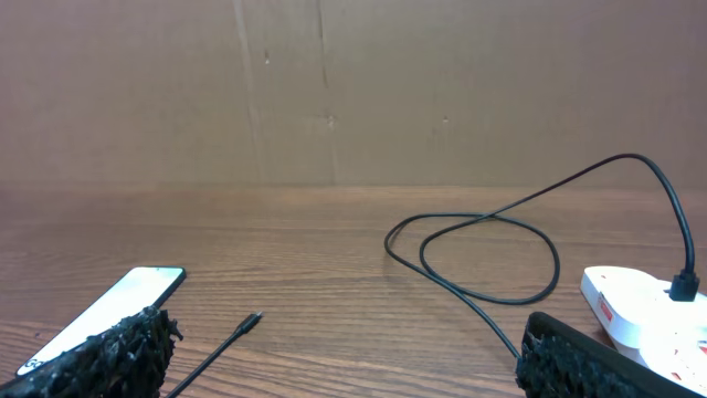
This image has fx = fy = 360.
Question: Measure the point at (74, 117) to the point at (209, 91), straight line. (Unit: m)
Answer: 0.314 m

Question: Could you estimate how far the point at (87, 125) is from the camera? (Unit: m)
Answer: 0.708 m

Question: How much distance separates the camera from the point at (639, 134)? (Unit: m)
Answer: 0.519 m

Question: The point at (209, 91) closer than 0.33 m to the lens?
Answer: no

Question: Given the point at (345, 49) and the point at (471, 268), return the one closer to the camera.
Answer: the point at (471, 268)

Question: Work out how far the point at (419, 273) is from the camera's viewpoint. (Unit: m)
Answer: 0.402 m

